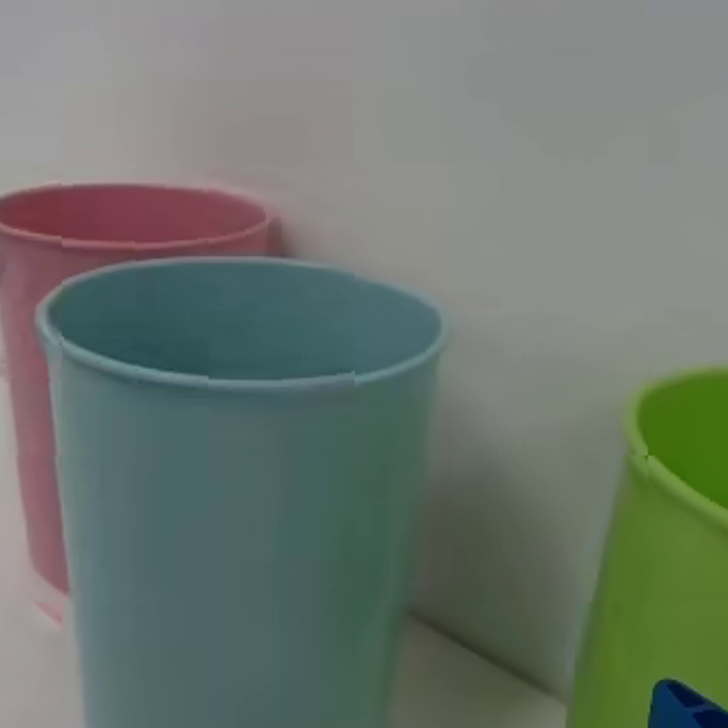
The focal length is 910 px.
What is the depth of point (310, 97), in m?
0.50
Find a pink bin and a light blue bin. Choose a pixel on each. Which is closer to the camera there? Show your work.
Pink bin: at (33, 243), depth: about 45.2 cm
Light blue bin: at (239, 493), depth: about 31.3 cm
Depths: 31.3 < 45.2
Closer: light blue bin
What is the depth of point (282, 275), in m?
0.43
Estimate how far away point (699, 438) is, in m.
0.34
